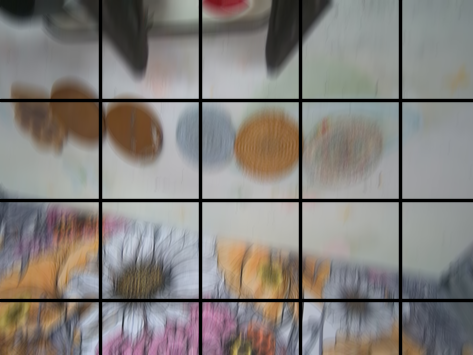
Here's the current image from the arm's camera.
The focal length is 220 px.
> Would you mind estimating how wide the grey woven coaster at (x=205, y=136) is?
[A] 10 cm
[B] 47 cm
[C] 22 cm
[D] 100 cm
[A] 10 cm
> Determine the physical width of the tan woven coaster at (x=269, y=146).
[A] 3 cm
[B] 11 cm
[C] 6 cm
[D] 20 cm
[B] 11 cm
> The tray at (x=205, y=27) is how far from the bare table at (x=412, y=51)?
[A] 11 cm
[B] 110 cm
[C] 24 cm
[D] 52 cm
[C] 24 cm
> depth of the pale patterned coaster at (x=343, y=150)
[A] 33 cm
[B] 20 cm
[A] 33 cm
